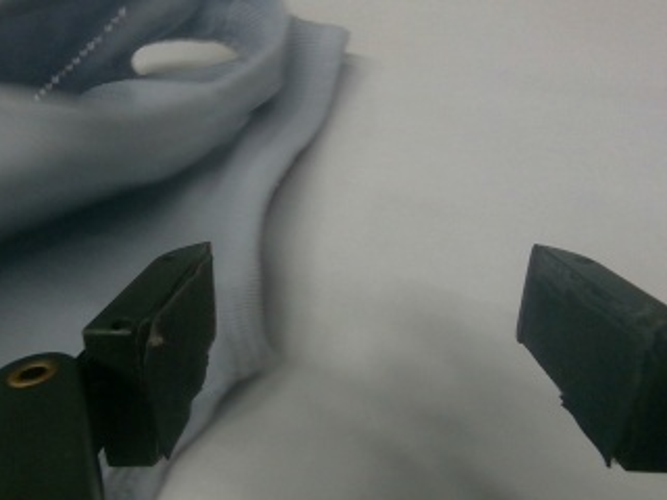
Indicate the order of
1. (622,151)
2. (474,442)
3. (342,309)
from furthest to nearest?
(622,151) > (342,309) > (474,442)

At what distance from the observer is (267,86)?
23.0cm

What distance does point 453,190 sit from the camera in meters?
0.20

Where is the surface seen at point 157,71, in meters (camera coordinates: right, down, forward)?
(-0.112, -0.114, 0.285)

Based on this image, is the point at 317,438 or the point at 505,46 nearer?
the point at 317,438

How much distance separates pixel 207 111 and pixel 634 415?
20.1cm

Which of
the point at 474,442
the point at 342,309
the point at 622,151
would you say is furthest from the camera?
the point at 622,151

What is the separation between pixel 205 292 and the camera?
0.09 m

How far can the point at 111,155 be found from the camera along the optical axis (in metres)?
0.18

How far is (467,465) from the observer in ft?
0.46

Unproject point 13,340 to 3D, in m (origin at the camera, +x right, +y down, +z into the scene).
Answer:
(-0.126, 0.036, 0.174)

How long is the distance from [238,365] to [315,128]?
0.420 feet

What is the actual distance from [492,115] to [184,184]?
0.513 feet

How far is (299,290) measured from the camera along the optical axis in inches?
7.19

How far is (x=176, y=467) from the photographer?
148 millimetres

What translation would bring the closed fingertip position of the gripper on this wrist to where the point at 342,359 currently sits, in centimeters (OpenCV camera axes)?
(-0.3, 3.3, 5.2)

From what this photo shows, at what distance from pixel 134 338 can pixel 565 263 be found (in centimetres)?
7.8

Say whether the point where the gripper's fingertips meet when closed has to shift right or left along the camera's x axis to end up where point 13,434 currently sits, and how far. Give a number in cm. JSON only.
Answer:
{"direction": "left", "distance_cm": 4.3}

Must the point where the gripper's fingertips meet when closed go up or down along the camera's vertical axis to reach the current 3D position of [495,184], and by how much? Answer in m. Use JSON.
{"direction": "up", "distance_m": 0.036}

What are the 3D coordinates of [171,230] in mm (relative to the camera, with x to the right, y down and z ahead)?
(-71, -9, 197)

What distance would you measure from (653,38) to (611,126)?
0.08 m

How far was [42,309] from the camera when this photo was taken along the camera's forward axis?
18.0 centimetres

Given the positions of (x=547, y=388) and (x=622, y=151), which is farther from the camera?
(x=622, y=151)

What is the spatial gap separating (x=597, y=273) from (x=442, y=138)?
0.15 meters

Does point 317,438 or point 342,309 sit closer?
point 317,438

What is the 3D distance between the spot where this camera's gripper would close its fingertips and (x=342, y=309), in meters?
0.07

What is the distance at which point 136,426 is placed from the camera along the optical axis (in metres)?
0.07
